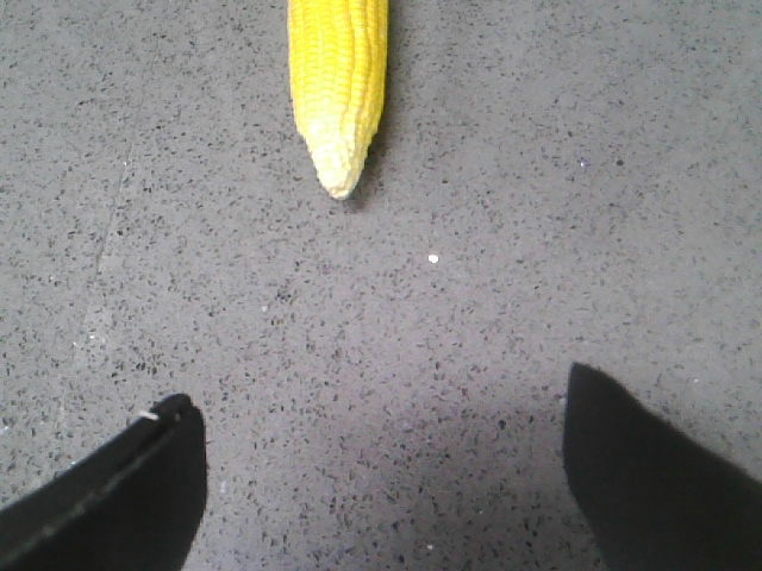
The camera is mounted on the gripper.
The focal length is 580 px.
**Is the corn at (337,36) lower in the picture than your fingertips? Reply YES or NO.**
NO

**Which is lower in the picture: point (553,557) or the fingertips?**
point (553,557)

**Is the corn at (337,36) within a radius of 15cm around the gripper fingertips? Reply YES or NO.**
NO

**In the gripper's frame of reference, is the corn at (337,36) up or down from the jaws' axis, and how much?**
up by 7.7cm

